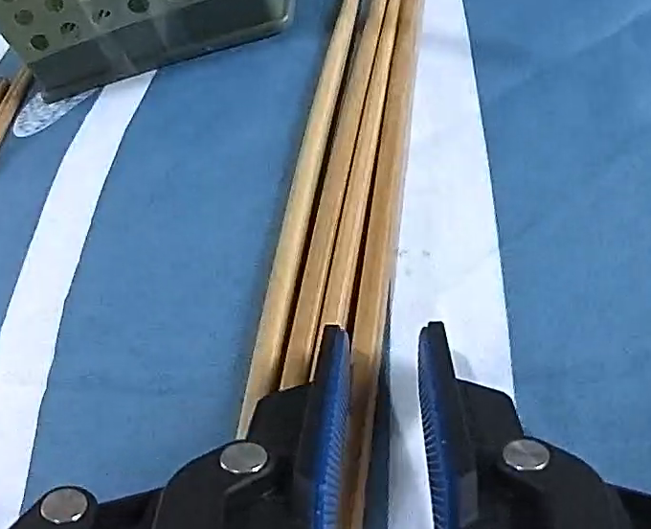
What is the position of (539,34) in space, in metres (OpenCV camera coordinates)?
(0.071, -0.076, 0.177)

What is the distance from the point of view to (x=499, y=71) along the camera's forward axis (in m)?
0.172

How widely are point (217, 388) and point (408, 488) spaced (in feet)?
0.173

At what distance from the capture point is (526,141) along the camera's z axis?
15.4 cm

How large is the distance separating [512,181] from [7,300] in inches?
6.54

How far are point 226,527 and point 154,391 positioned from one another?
0.083 metres

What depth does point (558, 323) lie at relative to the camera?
0.407ft

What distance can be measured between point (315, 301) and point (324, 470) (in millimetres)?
64

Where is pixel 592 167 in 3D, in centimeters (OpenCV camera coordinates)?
(7.0, -2.5, 14.3)

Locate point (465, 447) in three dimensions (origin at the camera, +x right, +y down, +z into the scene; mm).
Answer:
(20, 27, 83)

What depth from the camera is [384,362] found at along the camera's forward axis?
13.3 cm

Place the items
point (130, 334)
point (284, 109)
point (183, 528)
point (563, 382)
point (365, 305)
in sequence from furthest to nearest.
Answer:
point (284, 109), point (130, 334), point (365, 305), point (563, 382), point (183, 528)

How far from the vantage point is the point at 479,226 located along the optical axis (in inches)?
5.68

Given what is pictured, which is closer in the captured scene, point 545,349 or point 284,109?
point 545,349

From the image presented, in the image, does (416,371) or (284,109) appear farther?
(284,109)

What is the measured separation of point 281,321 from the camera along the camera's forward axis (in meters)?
0.142

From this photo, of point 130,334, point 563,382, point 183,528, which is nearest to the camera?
point 183,528

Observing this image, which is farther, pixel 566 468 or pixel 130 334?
pixel 130 334

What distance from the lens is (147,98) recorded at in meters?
0.221

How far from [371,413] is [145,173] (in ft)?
0.382

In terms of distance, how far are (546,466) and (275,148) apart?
132 mm

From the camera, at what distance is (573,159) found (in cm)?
14.6

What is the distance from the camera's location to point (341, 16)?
20.5 centimetres
